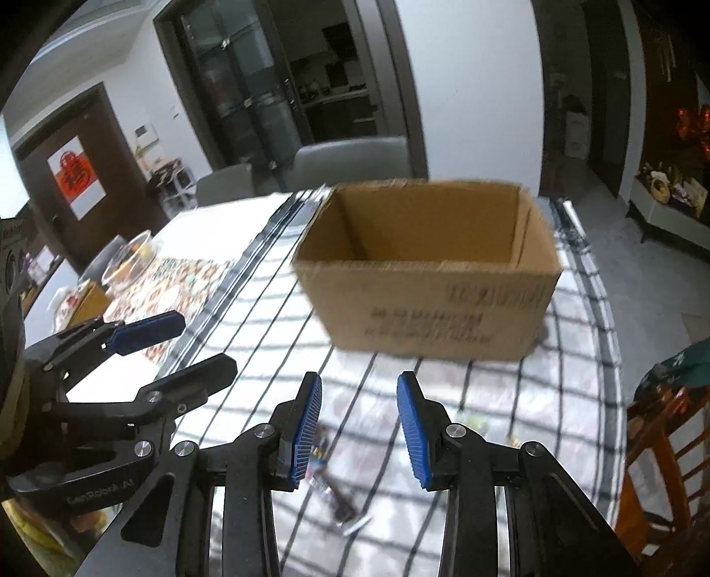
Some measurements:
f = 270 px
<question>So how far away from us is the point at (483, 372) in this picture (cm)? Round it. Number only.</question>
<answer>28</answer>
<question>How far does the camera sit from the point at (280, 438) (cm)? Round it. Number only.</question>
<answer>8</answer>
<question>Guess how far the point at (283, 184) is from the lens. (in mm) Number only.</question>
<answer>1794</answer>
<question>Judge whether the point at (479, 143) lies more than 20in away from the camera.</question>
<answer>yes</answer>
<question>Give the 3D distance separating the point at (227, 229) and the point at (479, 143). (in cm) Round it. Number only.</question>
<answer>115</answer>
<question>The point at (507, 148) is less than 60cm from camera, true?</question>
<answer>no</answer>
